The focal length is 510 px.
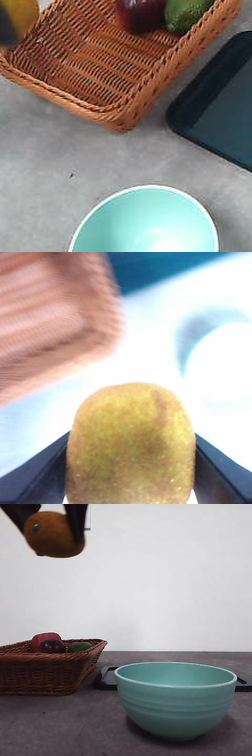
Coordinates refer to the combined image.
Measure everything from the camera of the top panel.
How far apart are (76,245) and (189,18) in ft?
0.94

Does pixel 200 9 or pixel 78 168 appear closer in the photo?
pixel 78 168

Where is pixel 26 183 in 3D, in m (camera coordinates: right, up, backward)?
(-0.101, -0.059, -0.533)

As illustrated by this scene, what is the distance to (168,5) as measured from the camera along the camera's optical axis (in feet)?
1.90

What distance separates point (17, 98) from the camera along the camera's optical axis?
617mm

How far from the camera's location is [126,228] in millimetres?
440

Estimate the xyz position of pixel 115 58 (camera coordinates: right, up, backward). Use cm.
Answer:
(-1.2, 7.9, -60.8)

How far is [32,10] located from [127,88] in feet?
0.52

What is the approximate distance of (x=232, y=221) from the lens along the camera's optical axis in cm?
44.8

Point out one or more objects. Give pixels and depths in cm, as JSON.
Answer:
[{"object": "green fruit", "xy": [190, 2], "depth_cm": 56.2}, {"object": "dark red fruit", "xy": [139, 2], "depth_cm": 57.9}]

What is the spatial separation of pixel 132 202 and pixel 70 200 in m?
0.10

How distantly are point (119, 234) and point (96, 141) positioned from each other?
0.13 meters

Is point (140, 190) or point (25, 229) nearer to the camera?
point (140, 190)

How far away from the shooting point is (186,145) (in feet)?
1.68

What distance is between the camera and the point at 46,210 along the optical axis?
1.657ft

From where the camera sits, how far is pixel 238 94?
1.752 feet

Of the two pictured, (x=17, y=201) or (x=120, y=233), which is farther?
(x=17, y=201)

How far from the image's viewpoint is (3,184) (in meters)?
0.54
